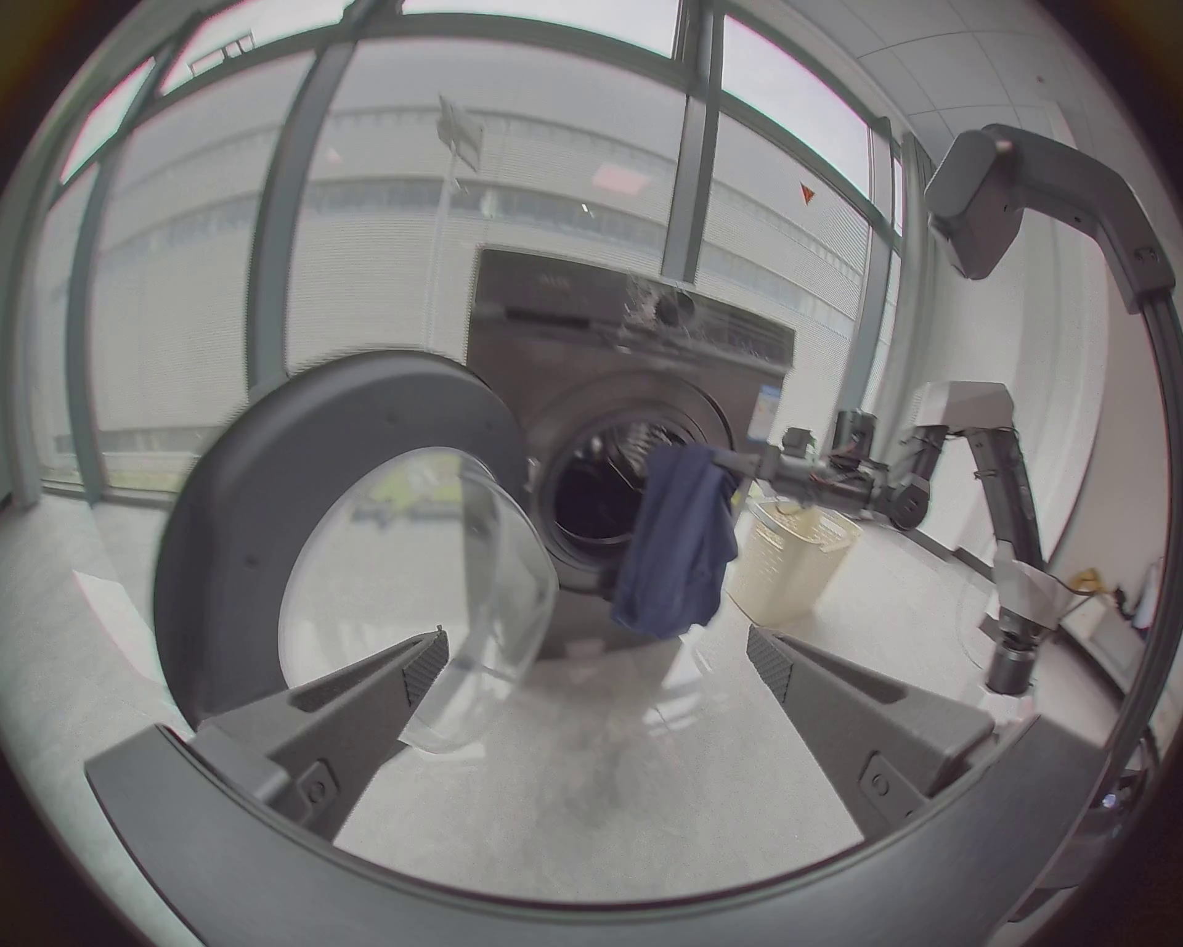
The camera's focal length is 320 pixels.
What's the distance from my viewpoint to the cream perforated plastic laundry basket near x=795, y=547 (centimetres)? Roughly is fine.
78 cm.
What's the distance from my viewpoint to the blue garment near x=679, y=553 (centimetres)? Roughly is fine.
44 cm.
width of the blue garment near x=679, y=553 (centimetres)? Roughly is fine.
17 cm.
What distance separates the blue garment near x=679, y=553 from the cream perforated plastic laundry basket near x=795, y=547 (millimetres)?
560 mm.
